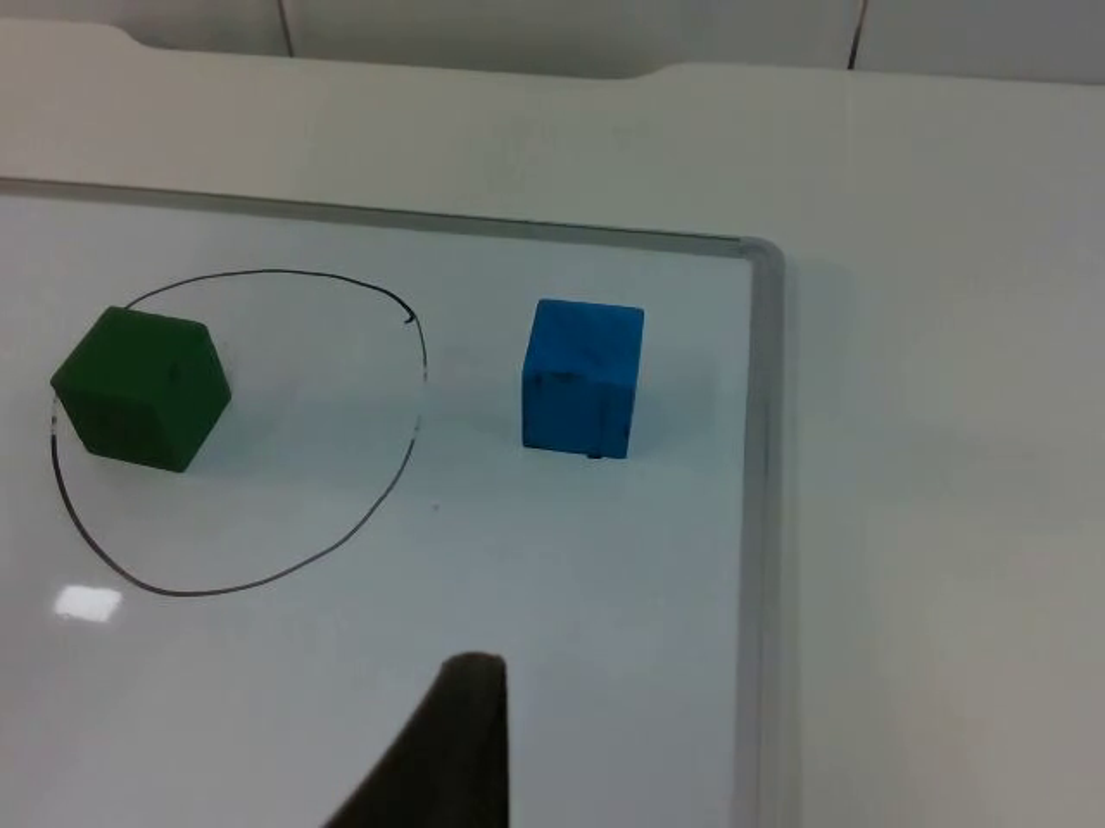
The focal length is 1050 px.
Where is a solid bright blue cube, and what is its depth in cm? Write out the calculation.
Pixel: (586, 378)
Opposite edges: (568, 453), (590, 304)
Span in the image = √((590 - 568)² + (453 - 304)²) = 151 px
Real span ≈ 6.9 cm
Distance = focal length × real span / span in the image = 1050 × 6.9 / 151 = 48.0 cm
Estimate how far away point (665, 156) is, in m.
0.655
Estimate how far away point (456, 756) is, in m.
0.093
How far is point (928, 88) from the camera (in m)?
0.703
